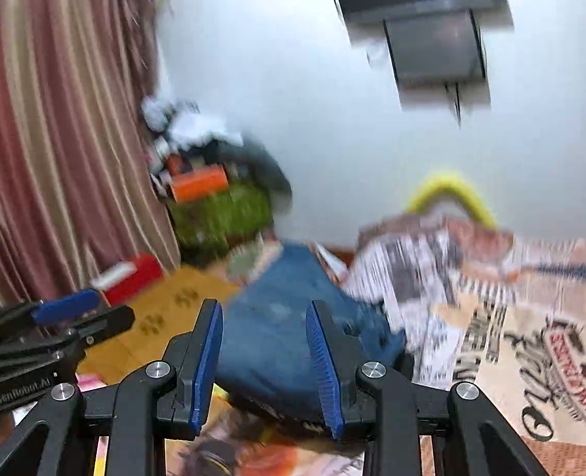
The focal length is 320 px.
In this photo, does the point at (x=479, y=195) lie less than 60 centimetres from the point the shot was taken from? no
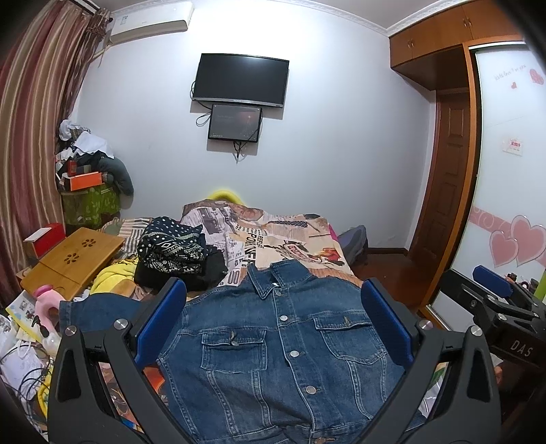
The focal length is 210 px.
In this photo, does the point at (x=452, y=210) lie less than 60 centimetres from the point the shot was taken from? no
